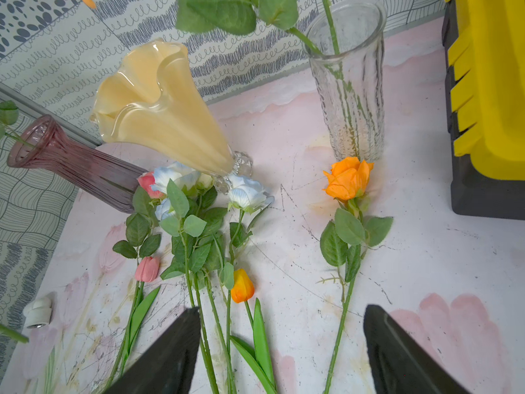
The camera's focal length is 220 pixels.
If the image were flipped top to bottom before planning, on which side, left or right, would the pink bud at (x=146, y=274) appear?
left

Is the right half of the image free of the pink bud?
yes

